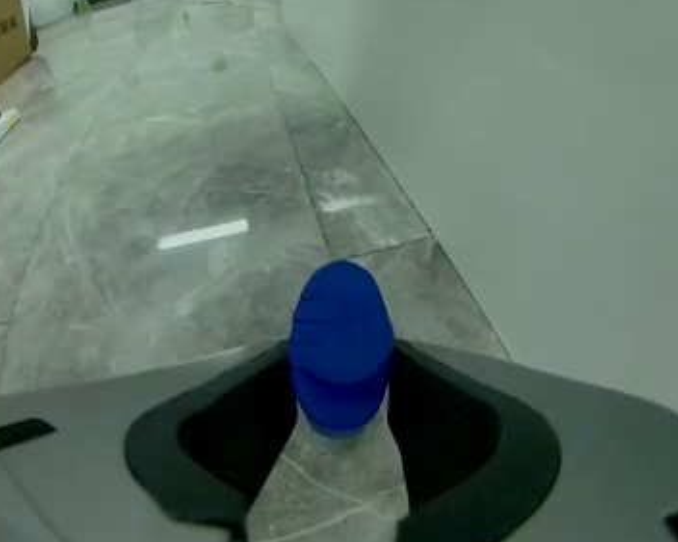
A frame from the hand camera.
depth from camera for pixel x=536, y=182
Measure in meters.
Around 0.180 meters.
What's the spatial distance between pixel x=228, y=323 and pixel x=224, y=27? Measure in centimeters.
Around 107.7 centimeters.
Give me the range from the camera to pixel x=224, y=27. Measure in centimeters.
Around 77.3 centimeters.
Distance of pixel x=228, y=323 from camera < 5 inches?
No.
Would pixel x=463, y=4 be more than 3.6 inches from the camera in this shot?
Yes.
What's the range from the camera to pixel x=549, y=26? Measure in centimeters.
Around 11.5 centimeters.
